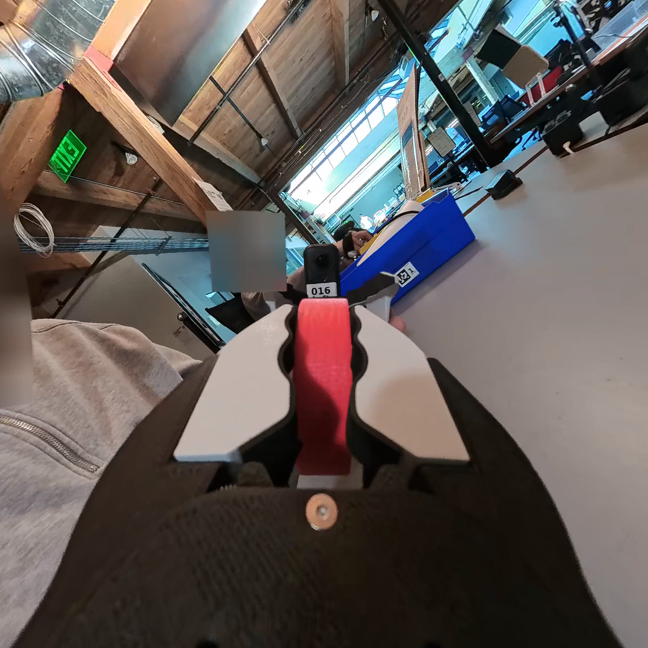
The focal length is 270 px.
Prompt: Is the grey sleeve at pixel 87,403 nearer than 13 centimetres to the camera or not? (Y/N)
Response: N

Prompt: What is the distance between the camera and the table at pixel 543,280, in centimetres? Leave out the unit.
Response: 24.9

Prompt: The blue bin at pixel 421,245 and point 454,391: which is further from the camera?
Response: blue bin at pixel 421,245

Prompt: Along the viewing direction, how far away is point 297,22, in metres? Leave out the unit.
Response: 3.504

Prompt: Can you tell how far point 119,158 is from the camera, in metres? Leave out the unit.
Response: 3.240

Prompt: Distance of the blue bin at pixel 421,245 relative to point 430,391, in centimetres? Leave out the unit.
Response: 46.0

